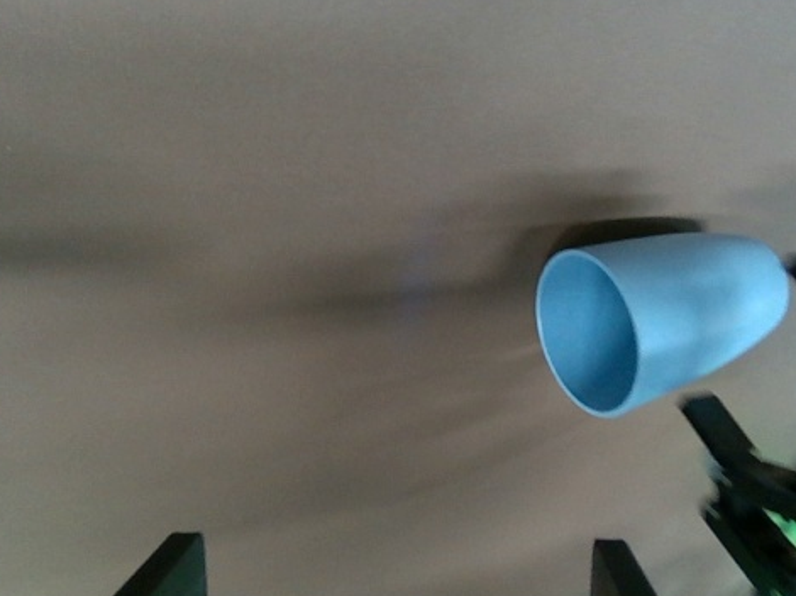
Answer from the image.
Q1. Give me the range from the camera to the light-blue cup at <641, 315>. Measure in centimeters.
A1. The light-blue cup at <641, 315> sits about 25.5cm away.

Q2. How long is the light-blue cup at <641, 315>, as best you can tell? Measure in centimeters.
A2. Probably 11.7cm.

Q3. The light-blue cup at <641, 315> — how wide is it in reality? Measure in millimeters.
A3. Somewhere near 67mm.

